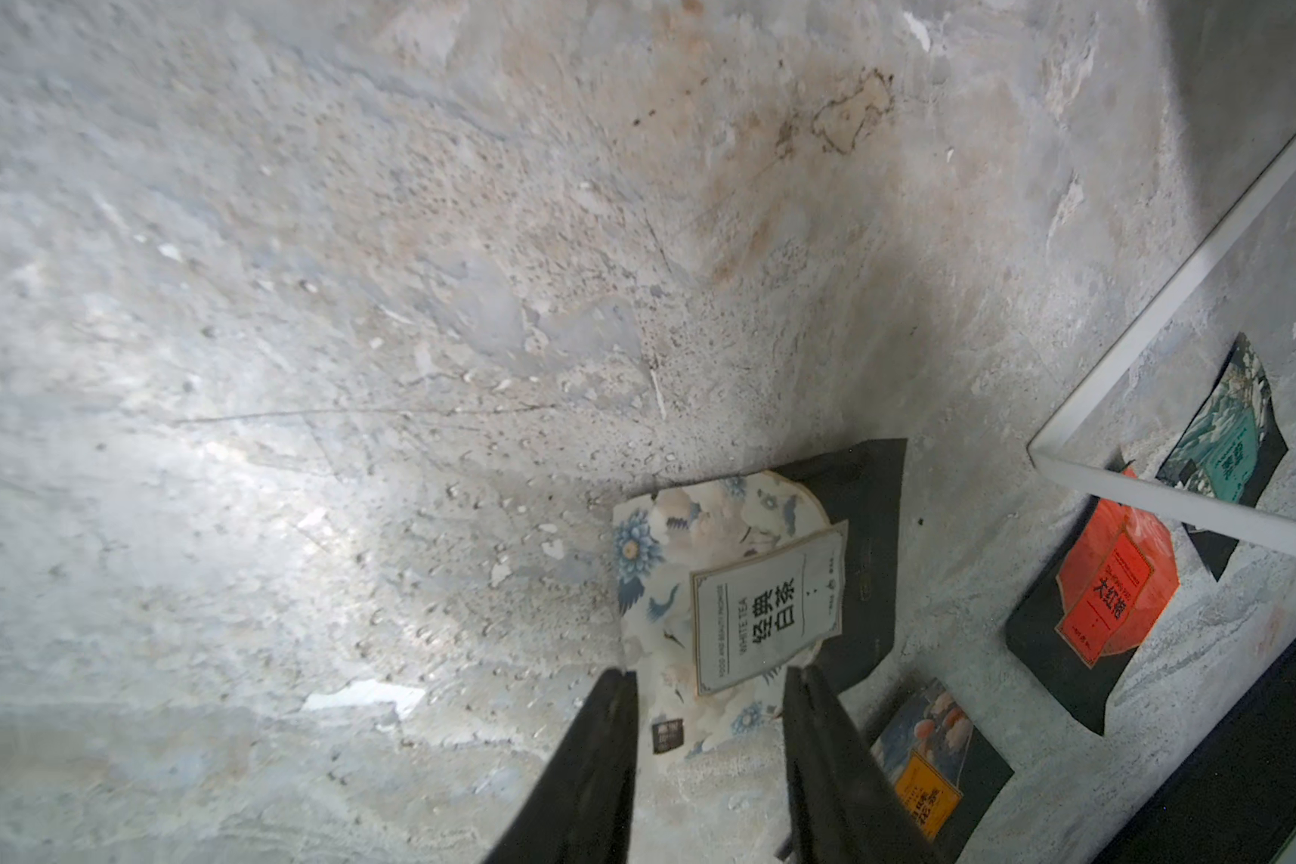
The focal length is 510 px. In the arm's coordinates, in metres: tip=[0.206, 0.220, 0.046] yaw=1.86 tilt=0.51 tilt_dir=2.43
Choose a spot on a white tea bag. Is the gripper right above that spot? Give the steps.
White tea bag: at (746, 583)
Where the gripper would land: (637, 584)
Error right in the image ≈ 0.032 m
Error up in the image ≈ -0.007 m
Image right, in the arm's axes = (cos(yaw), sin(yaw)) = (cos(1.86), sin(1.86)) = (-0.285, 0.958)
Image up, in the arm's axes = (-sin(yaw), cos(yaw)) = (-0.958, -0.285)
Move = error right × image right + error up × image up = 0.032 × (-0.285, 0.958) + (-0.007) × (-0.958, -0.285) = (-0.002, 0.033) m
Target = tip + move = (0.206, 0.220) + (-0.002, 0.033) = (0.204, 0.253) m
Length of the move = √((-0.002)² + 0.033²) = 0.033 m
Lined up (within 0.02 m)? 0.033 ≥ 0.02, so no
